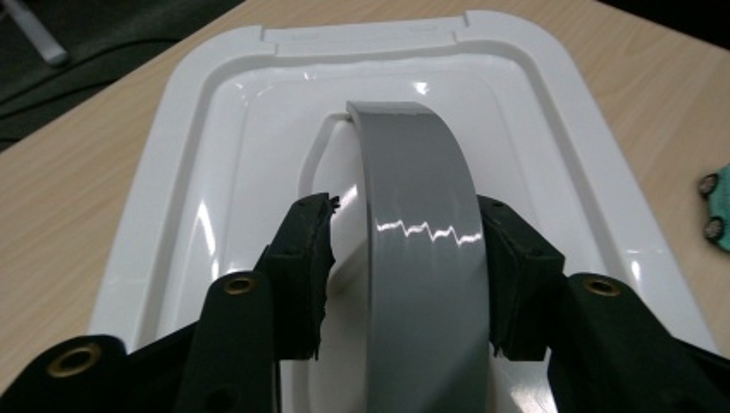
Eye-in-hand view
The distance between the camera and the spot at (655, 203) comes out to 267mm.
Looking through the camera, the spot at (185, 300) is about 214mm away.
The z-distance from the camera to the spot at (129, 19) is 1470mm.
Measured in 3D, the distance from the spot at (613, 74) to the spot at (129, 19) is 1740mm.
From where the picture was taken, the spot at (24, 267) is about 262mm away.
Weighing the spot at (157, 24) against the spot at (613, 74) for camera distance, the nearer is the spot at (613, 74).
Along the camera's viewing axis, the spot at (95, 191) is 291mm out.
